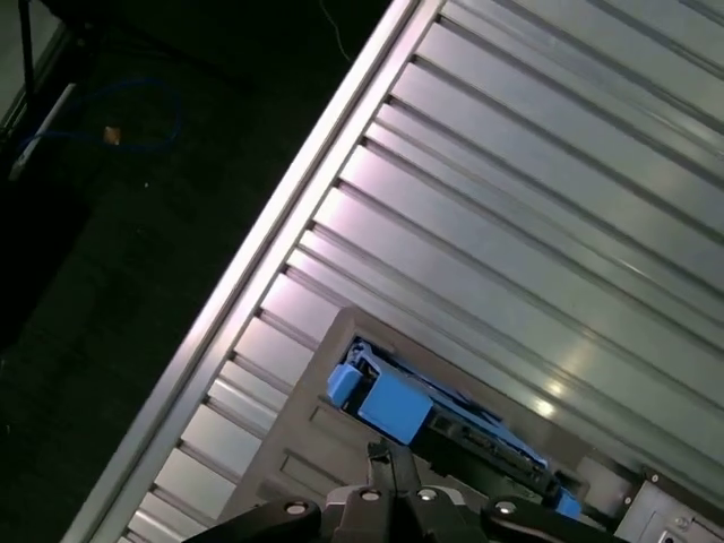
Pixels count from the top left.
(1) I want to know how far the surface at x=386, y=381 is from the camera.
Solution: 19.2 cm
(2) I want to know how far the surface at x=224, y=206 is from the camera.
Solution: 117.0 cm
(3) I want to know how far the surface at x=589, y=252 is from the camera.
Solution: 35.2 cm
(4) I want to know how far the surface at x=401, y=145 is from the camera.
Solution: 35.7 cm
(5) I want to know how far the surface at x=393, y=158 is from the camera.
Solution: 35.8 cm
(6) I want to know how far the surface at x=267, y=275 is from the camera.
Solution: 35.1 cm
